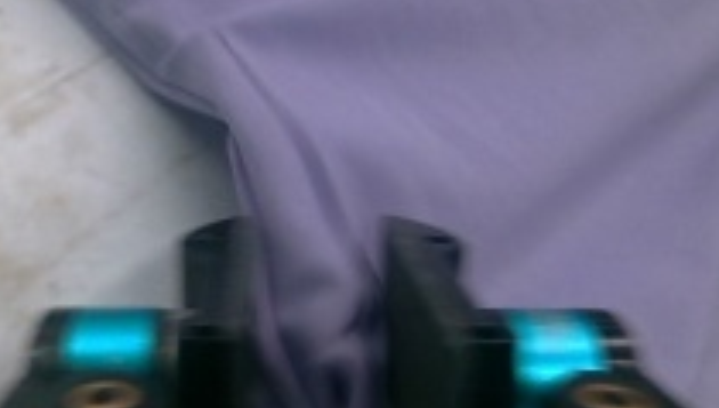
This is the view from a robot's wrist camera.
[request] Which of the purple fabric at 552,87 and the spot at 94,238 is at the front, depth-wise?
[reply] the spot at 94,238
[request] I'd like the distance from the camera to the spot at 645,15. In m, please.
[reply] 0.199 metres
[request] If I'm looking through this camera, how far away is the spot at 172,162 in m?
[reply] 0.115 metres
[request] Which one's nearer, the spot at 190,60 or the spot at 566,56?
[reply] the spot at 190,60
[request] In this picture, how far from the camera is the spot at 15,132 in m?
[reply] 0.110 metres
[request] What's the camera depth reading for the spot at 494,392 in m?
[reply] 0.077 metres
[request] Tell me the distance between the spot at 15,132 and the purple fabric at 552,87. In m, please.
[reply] 0.109 metres
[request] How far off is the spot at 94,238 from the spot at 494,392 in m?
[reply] 0.063 metres
